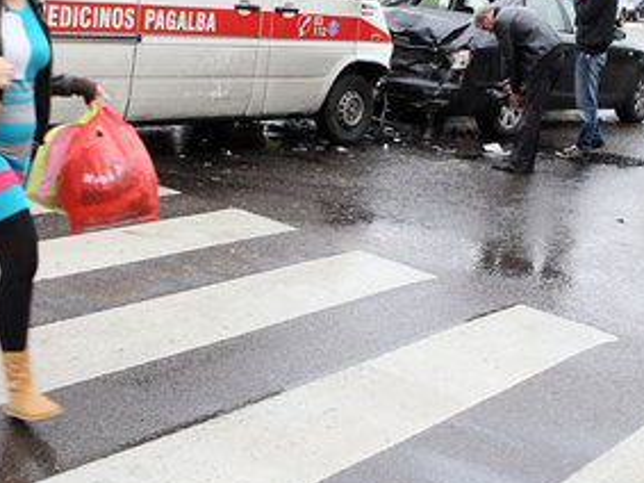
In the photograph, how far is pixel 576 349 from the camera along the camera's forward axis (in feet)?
17.4

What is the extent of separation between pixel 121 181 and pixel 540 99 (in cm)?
649

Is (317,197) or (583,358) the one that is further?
(317,197)

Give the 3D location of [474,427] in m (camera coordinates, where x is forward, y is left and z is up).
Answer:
(4.31, -0.60, -0.73)

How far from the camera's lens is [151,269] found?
5792 millimetres

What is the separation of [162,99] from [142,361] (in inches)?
160

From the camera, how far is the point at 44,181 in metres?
3.86

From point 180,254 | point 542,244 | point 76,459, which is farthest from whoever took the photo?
point 542,244

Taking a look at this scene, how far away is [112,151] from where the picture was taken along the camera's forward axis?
12.8 ft

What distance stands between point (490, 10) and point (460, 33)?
5.11ft

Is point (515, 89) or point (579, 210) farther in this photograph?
point (515, 89)

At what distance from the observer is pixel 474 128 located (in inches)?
483

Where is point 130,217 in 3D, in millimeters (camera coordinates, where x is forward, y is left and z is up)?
(4016, 749, 94)

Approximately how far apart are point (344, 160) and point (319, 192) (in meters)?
1.45

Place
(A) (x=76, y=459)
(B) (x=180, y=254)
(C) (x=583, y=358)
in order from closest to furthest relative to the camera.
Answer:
(A) (x=76, y=459)
(C) (x=583, y=358)
(B) (x=180, y=254)

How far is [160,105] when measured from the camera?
8258 mm

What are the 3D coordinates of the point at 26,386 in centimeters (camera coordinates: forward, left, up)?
(385, 111, -54)

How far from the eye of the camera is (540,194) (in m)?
8.90

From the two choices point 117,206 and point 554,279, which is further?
point 554,279

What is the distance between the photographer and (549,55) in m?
9.68

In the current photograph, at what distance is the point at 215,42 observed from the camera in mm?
8427

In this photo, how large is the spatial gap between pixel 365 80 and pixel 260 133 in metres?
1.21

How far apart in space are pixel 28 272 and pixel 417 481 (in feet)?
5.19
